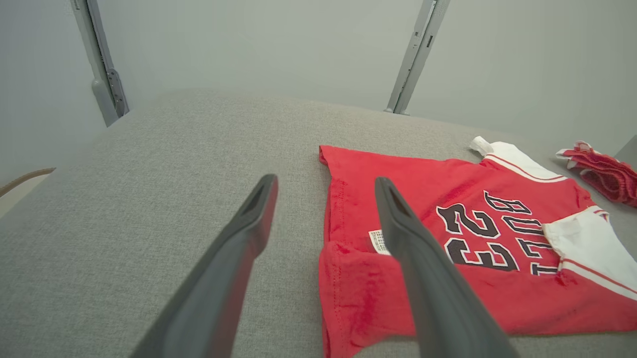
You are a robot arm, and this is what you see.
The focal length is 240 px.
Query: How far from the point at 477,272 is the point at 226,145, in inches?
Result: Straight line: 12.8 inches.
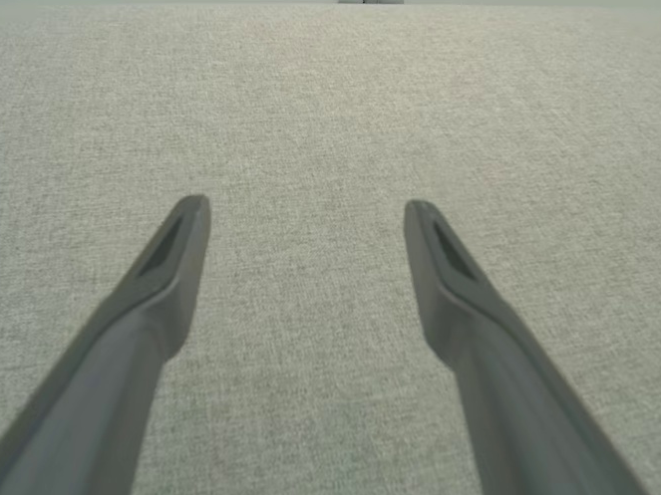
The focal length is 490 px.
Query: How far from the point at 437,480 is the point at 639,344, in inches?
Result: Straight line: 3.7 inches.
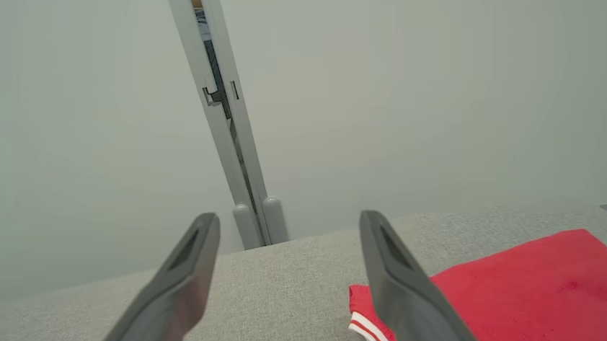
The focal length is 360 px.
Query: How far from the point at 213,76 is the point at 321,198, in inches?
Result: Straight line: 13.6 inches.
